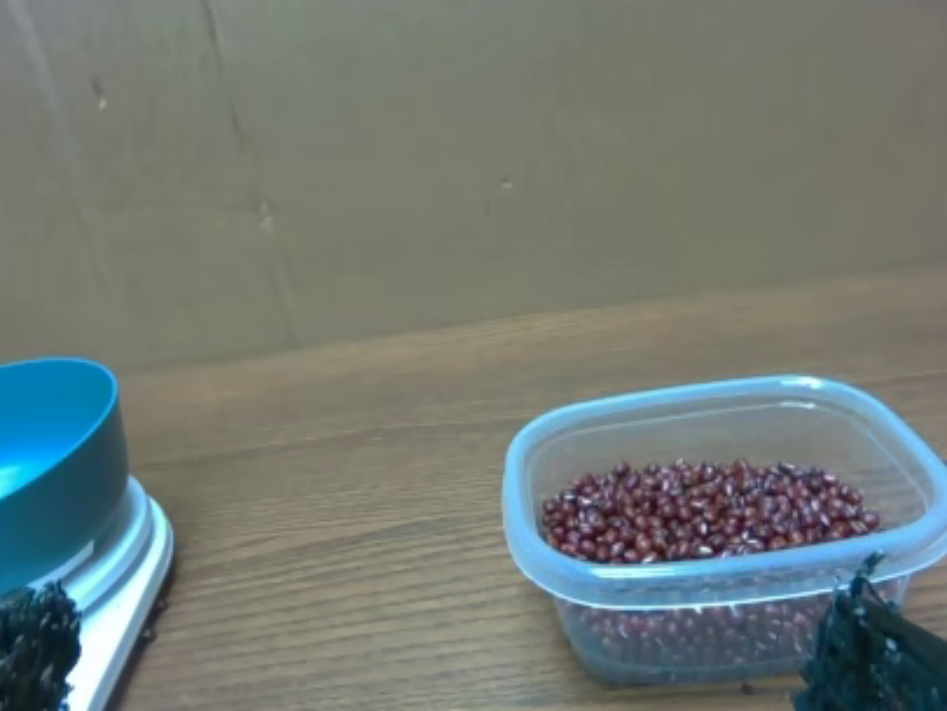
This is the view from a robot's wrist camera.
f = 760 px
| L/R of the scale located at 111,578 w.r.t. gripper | left |
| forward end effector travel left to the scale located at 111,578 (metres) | 0.203 |
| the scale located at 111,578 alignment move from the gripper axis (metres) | 0.158 left / 0.170 down |
